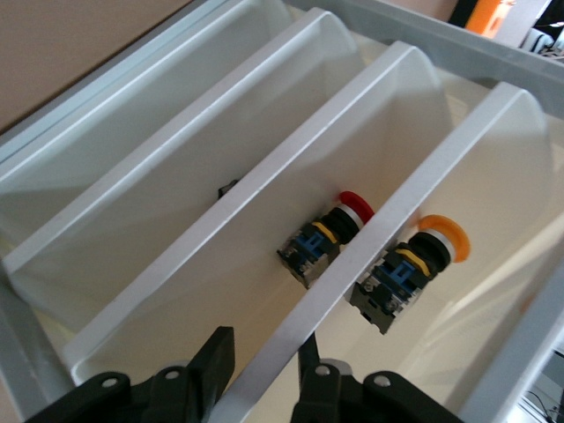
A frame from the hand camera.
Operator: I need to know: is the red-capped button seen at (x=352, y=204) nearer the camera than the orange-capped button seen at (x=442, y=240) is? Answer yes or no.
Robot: No.
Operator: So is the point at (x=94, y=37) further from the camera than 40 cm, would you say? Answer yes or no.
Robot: No.
